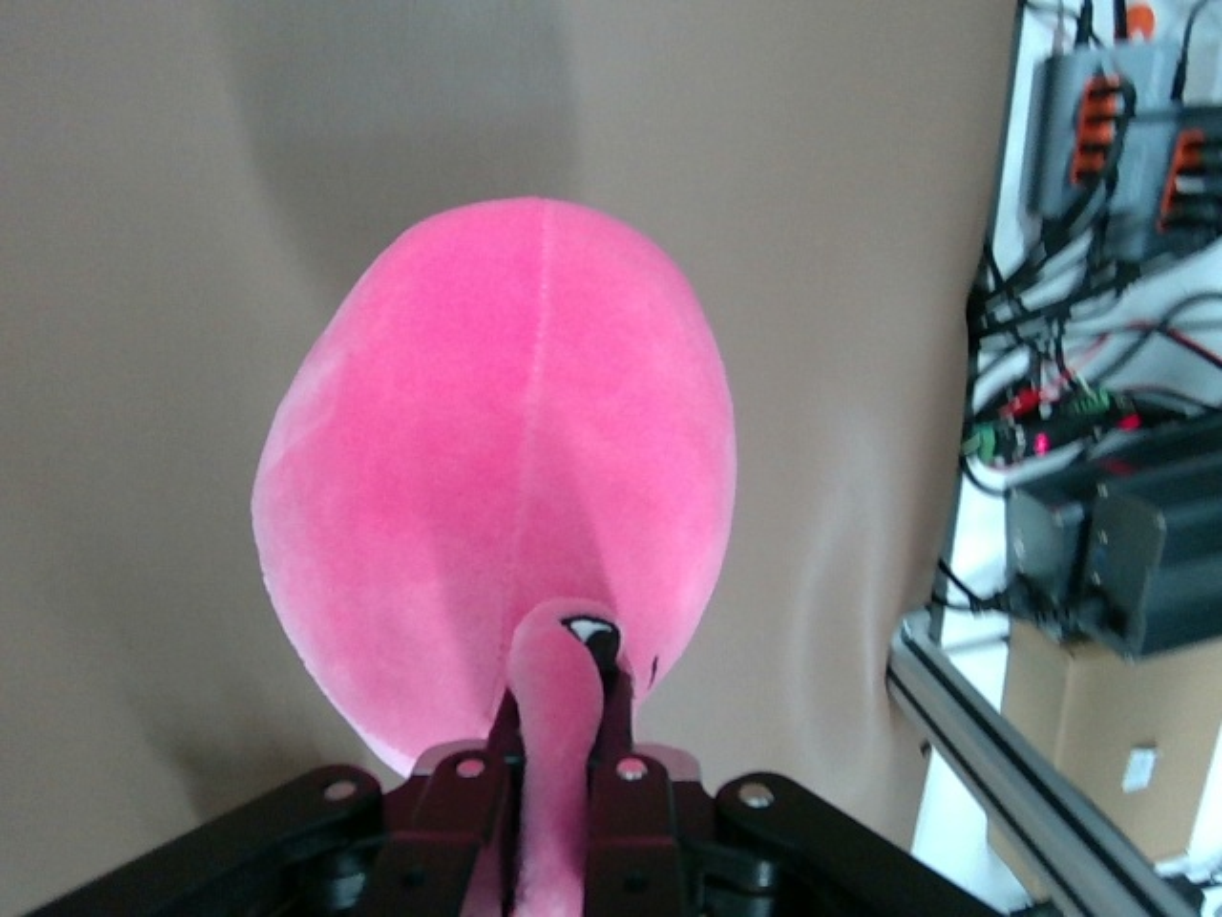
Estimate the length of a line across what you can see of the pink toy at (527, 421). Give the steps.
True span ≈ 15.8 cm
Endpoints: (388, 760), (610, 220)
Apparent span = √((610 − 388)² + (760 − 220)²) = 584 px
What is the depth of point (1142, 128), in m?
0.464
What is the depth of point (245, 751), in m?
0.516
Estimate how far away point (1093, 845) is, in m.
0.418
